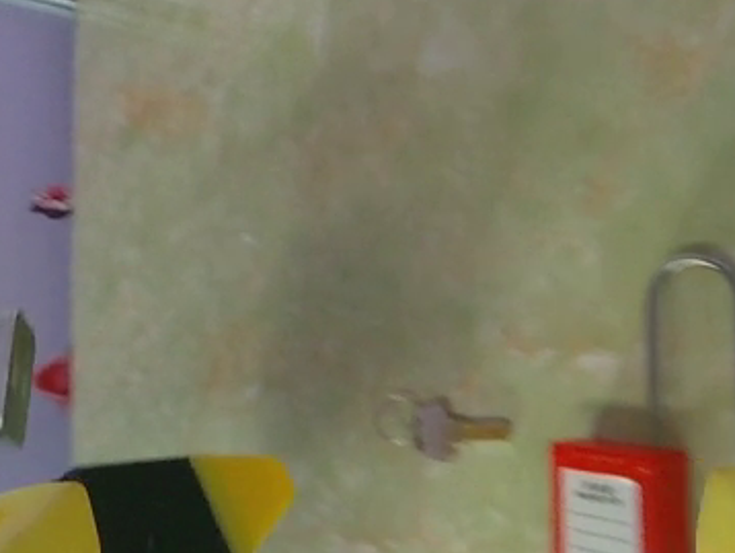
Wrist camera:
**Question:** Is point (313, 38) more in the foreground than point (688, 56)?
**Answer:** No

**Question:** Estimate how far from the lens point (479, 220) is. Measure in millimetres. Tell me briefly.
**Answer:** Point (479, 220) sits about 320 millimeters away.

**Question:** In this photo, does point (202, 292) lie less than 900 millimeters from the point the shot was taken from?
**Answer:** Yes

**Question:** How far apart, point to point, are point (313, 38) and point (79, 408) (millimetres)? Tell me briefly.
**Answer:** roughly 402 millimeters

